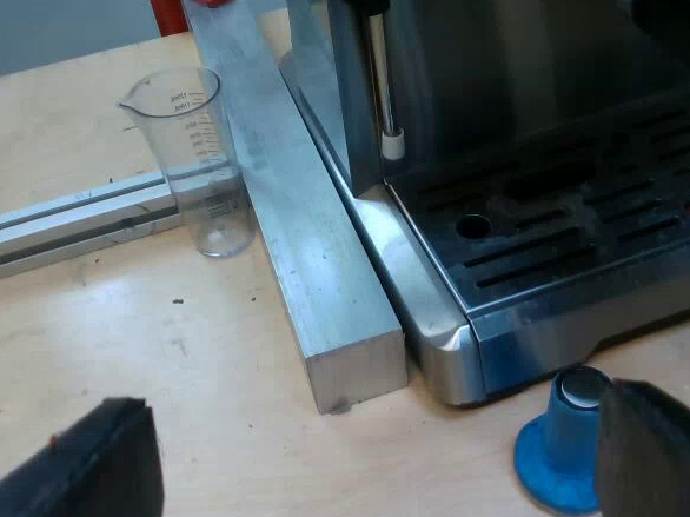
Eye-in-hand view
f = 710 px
> Checking: how far is the wooden table seen at x=150, y=350 from my camera right now? Round it.
0.43 m
> Checking: how far is the coffee machine seen at x=526, y=113 from my camera right now? Round it.
0.42 m
> Checking: how far is point x=123, y=457 from my camera right now? Round it.
0.10 m
> Checking: how far is the thin steam pipe seen at x=382, y=78 from my camera right now? Round it.
0.37 m
> Checking: how far is the long metal bar seen at x=314, y=266 from my camera right now? Round it.
0.39 m
> Checking: how far is the blue tamper seen at x=558, y=453 from my camera right now? Round it.
0.31 m
